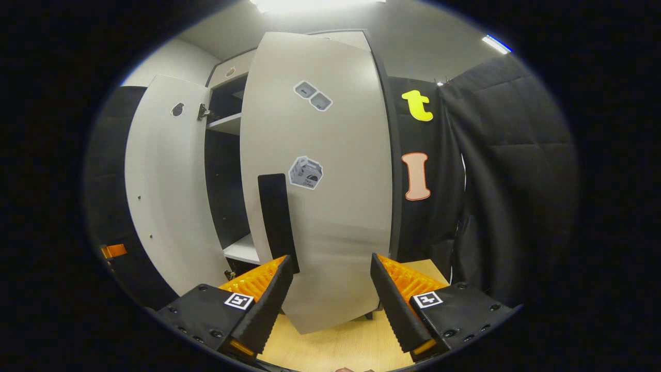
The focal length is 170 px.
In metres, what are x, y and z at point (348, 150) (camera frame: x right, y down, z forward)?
(0.029, -0.075, 0.268)

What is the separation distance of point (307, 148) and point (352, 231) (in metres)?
0.182

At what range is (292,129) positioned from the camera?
0.260 m

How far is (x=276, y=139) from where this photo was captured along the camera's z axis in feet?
0.853

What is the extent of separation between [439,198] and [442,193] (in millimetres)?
41

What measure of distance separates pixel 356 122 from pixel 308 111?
0.287 ft

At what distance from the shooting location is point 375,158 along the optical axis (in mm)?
272

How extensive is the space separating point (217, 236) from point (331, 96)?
52.2 centimetres

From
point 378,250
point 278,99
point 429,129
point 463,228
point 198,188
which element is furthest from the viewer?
point 429,129

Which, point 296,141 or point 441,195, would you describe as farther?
point 441,195

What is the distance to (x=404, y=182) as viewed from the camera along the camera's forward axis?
2.899ft

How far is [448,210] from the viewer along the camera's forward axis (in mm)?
826

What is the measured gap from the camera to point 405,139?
0.861 meters

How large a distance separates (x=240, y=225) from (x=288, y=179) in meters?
0.416

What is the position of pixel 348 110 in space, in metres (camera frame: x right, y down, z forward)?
(0.031, -0.159, 0.259)

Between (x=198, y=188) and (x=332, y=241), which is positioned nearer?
(x=332, y=241)

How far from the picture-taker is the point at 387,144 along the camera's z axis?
0.270 meters

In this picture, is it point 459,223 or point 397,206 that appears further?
point 459,223

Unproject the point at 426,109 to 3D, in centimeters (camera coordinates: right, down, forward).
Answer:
(63.3, -60.7, 83.7)

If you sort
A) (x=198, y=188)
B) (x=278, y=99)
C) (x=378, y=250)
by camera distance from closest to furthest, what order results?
(x=278, y=99) < (x=378, y=250) < (x=198, y=188)

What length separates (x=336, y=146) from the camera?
0.874 ft

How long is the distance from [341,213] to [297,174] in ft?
0.345

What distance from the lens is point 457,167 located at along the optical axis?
2.569 feet
